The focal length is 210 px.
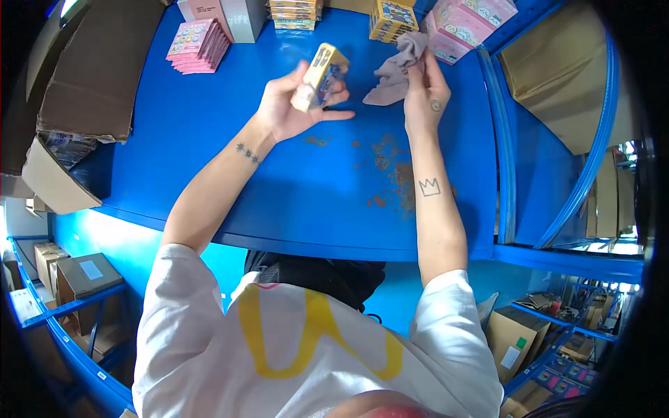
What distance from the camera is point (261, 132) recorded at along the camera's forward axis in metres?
0.26

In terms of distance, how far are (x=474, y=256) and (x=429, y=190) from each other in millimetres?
228

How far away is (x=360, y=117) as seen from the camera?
1.080 ft

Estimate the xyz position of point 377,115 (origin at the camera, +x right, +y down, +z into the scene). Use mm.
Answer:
(90, -135, 333)

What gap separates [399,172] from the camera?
33.7cm

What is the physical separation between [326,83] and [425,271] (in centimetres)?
30.8

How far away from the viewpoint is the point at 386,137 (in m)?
0.33

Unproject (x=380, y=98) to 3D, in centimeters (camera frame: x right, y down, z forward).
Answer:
(8.6, -14.9, 29.4)

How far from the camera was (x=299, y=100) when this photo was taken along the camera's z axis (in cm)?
21.9

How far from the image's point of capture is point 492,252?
353mm

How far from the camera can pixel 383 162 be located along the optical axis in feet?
1.09

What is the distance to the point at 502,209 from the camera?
35.3cm

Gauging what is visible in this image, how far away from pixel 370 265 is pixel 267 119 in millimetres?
447

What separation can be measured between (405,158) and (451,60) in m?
0.28

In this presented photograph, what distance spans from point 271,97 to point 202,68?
19.0 cm

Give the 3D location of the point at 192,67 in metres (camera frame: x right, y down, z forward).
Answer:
(-0.235, -0.231, 0.276)

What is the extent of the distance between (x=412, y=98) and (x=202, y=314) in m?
0.38

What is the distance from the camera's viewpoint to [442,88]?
22.9 centimetres
